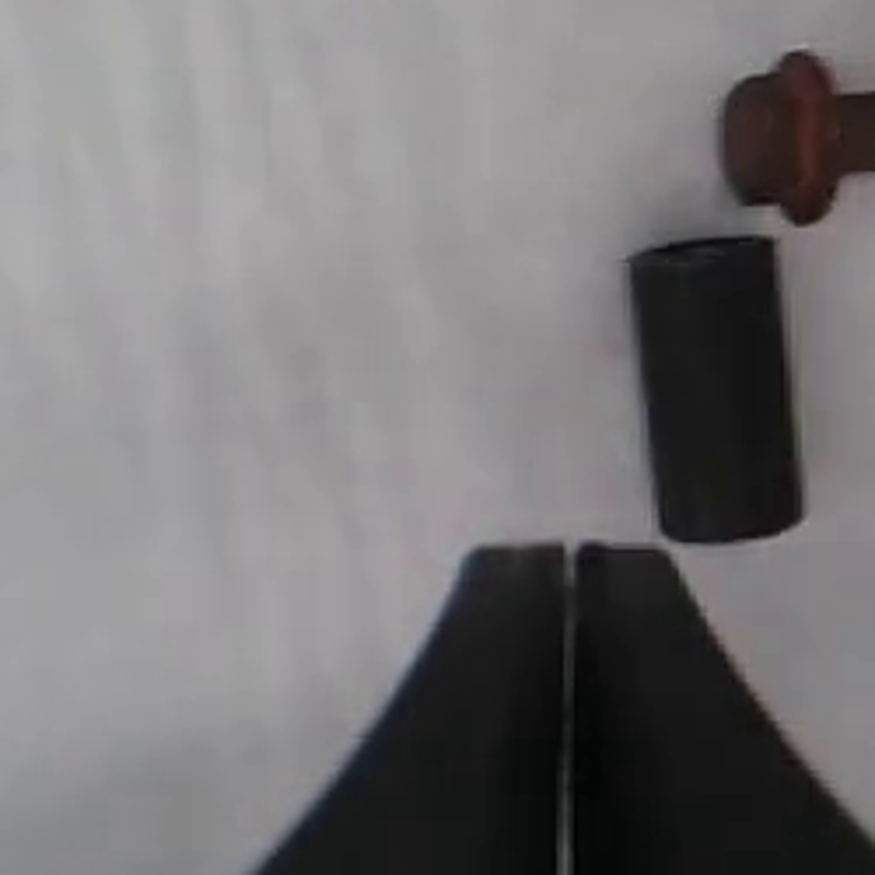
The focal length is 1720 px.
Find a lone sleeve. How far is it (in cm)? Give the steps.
Location: (715, 386)
Edges: (701, 239), (731, 542)
Size in the image = √((731 − 701)² + (542 − 239)²) = 304 px
True size ≈ 3.4 cm
Distance from the camera = focal length × true size ÷ size in the image = 1720 × 3.4 ÷ 304 = 19.2 cm
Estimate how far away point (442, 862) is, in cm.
7.8
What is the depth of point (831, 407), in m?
0.209
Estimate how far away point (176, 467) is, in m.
0.195
